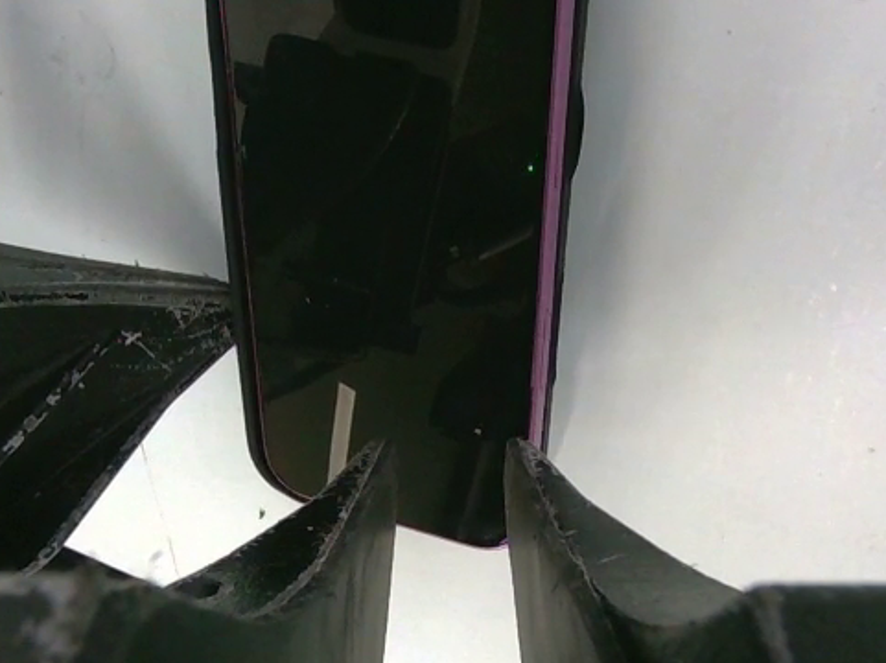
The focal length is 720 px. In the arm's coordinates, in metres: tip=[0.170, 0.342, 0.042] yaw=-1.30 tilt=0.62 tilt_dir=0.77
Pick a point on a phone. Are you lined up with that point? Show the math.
Phone: pixel (396, 69)
Spot straight below the gripper: (459, 420)
Gap right in the image ≈ -0.011 m
Gap up in the image ≈ 0.072 m
Image right, in the arm's axes = (cos(yaw), sin(yaw)) = (cos(-1.30), sin(-1.30)) = (0.267, -0.964)
Image up, in the arm's axes = (-sin(yaw), cos(yaw)) = (0.964, 0.267)
Move = gap right · image right + gap up · image up = -0.011 · (0.267, -0.964) + 0.072 · (0.964, 0.267) = (0.066, 0.030) m
New position = tip + move = (0.170, 0.342) + (0.066, 0.030) = (0.236, 0.372) m
Distance to move = √(0.066² + 0.030²) = 0.072 m
Lined up (within 0.02 m)? 0.072 ≥ 0.02, so no
